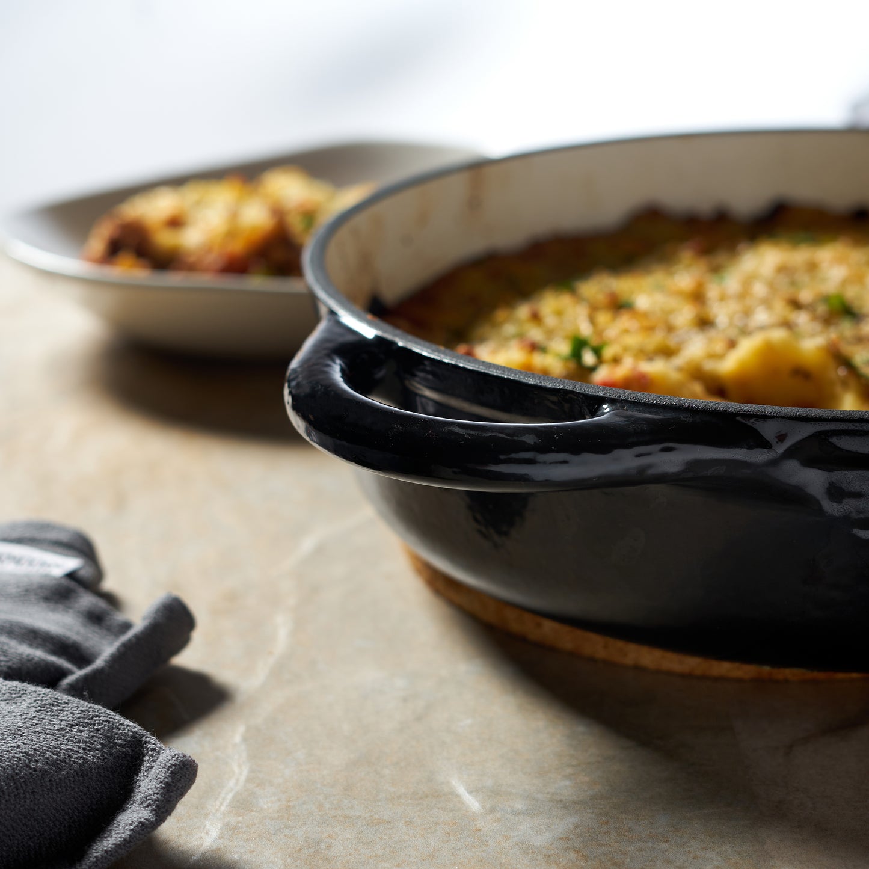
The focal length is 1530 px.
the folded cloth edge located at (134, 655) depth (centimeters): 44
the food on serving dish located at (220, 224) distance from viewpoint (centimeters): 74
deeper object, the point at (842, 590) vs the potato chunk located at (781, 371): potato chunk located at (781, 371)
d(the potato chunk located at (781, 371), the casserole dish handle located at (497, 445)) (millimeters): 125
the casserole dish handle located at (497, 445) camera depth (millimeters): 354
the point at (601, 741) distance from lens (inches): 17
